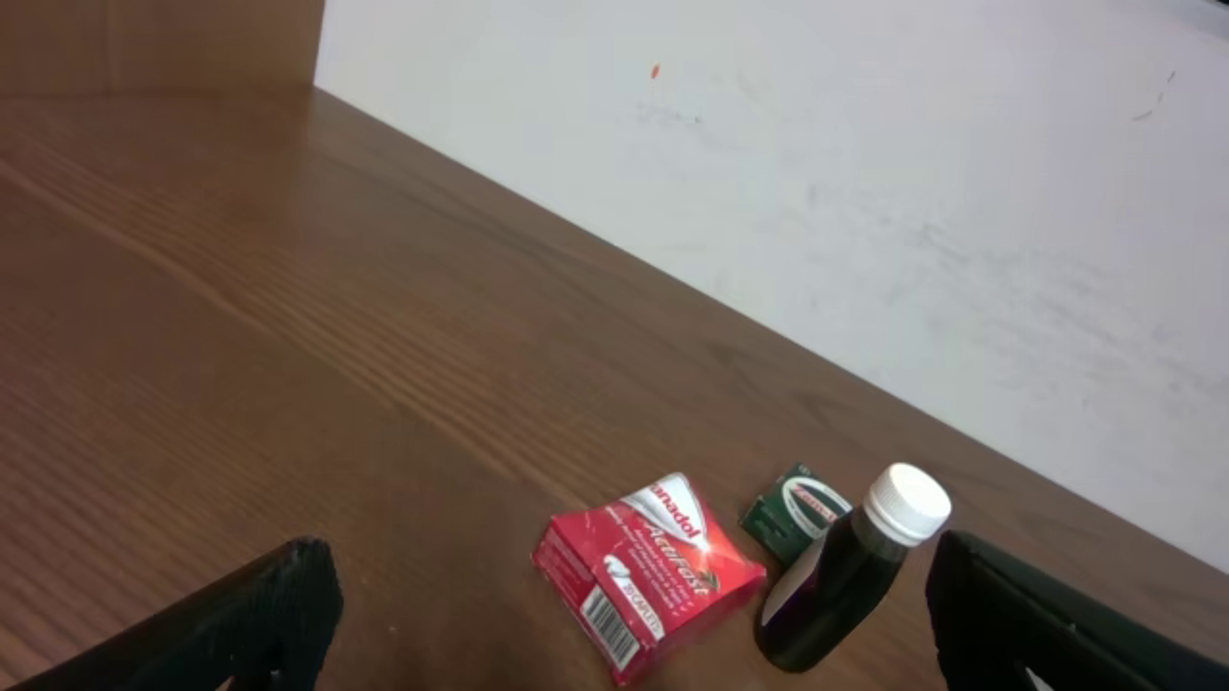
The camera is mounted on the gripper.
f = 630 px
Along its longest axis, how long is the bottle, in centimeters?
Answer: 11.5 cm
